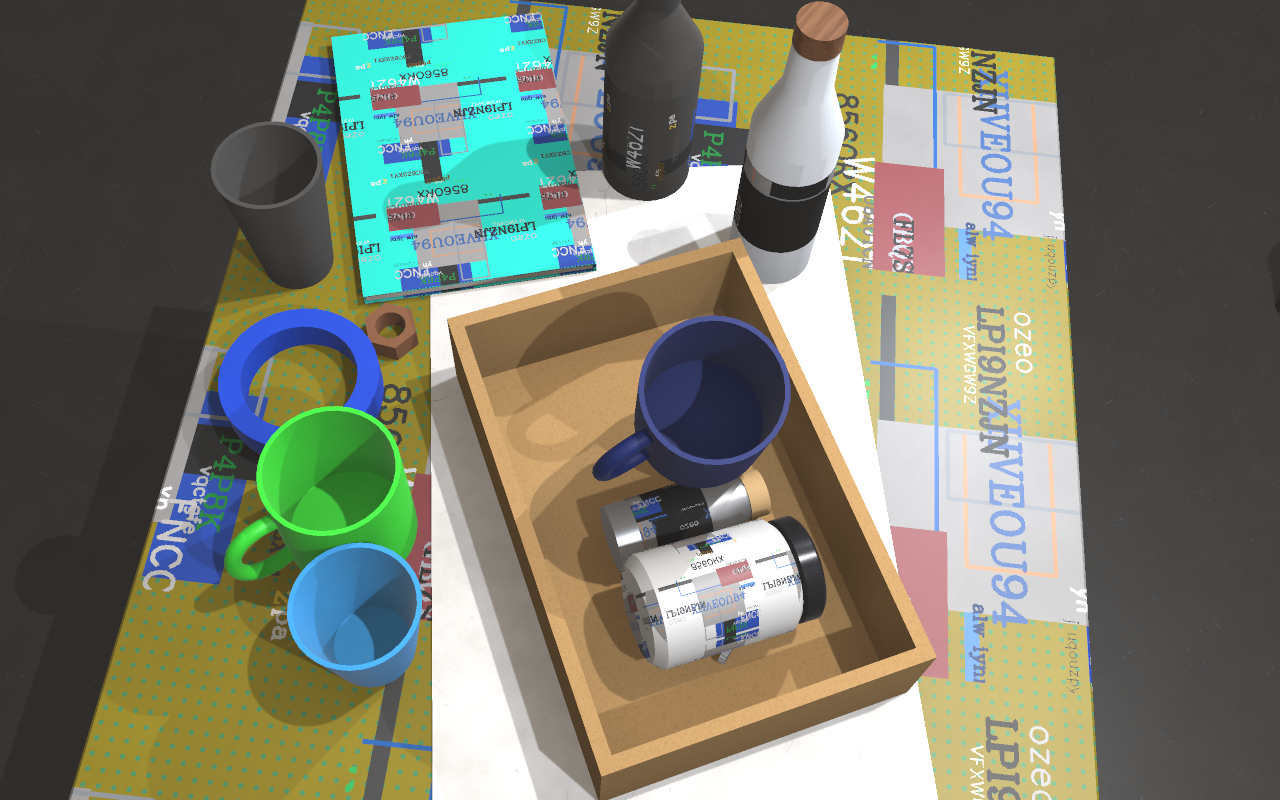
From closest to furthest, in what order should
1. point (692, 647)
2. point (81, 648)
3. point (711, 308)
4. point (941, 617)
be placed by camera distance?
point (692, 647), point (941, 617), point (711, 308), point (81, 648)

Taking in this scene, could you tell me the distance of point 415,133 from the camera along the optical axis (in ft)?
3.192

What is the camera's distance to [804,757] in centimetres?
78.2

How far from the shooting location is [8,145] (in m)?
1.745

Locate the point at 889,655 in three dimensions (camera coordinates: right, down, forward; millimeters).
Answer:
(150, 154, 788)

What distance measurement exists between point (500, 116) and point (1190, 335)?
108.6cm

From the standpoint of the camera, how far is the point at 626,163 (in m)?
0.932

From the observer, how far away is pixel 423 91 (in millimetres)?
992

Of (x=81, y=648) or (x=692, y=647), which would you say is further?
(x=81, y=648)

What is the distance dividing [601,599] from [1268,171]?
4.641 ft

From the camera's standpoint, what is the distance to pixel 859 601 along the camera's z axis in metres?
0.813

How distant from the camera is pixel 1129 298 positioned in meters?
1.710

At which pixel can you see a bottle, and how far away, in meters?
(793, 150), 0.808 meters

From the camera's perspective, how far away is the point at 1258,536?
61.46 inches

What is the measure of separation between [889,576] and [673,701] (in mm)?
152

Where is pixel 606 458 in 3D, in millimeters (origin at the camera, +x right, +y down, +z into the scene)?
(-19, 33, 727)

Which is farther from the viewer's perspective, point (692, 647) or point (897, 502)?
point (897, 502)

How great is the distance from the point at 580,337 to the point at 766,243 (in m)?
0.143
